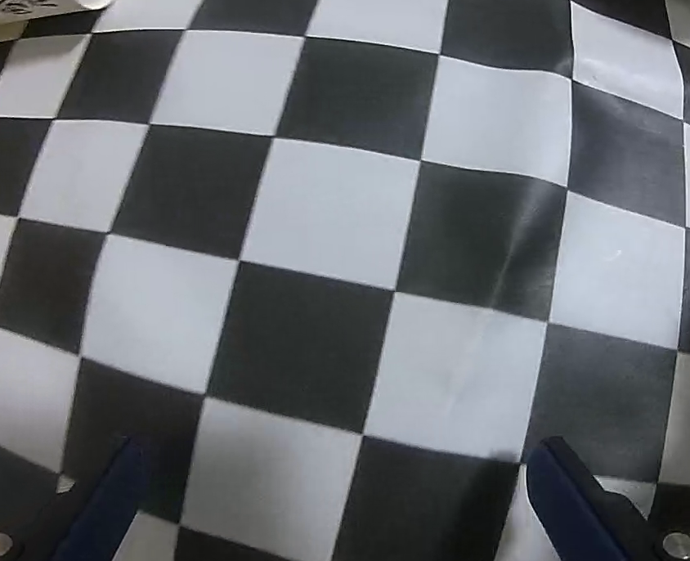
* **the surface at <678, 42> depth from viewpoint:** 14 cm
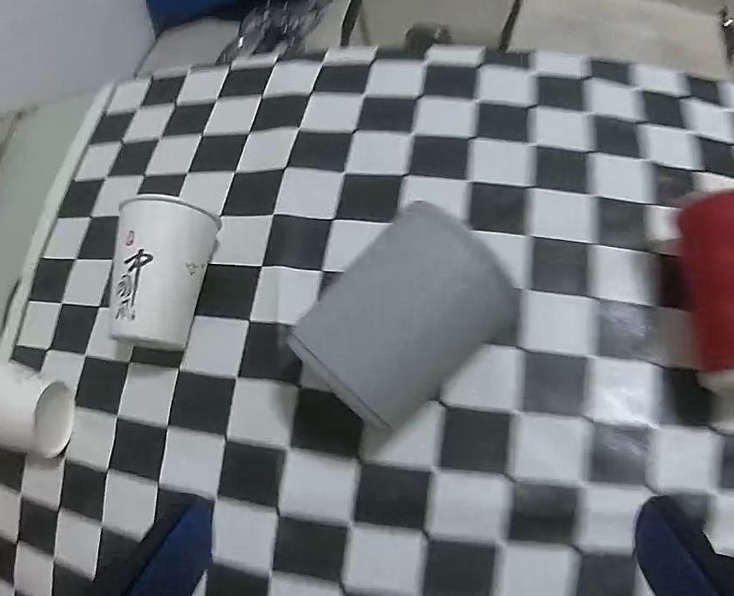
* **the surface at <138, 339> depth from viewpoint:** 29 cm
